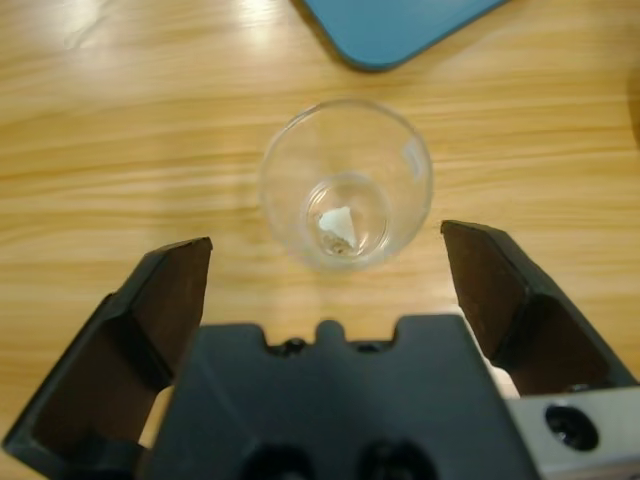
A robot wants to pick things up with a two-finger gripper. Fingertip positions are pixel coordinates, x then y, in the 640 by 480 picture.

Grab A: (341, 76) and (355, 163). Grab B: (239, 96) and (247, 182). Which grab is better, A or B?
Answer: A

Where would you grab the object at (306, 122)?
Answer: [[268, 269], [373, 193]]

